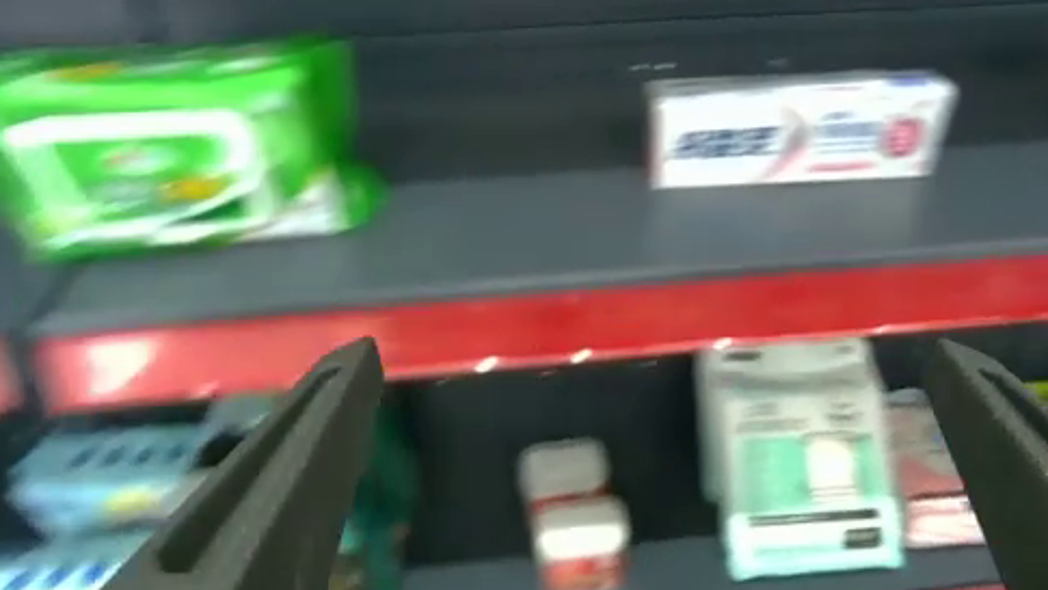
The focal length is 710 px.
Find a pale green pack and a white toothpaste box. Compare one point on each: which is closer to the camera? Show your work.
Pale green pack: pixel (145, 145), depth ≈ 39.9 cm
White toothpaste box: pixel (848, 124), depth ≈ 45.8 cm
Compare the depths: 39.9 < 45.8
Answer: pale green pack
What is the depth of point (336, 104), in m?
0.429
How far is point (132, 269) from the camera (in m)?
0.438
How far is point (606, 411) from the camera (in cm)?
88.2
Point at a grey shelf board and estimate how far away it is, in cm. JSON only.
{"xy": [565, 230], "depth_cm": 44.9}
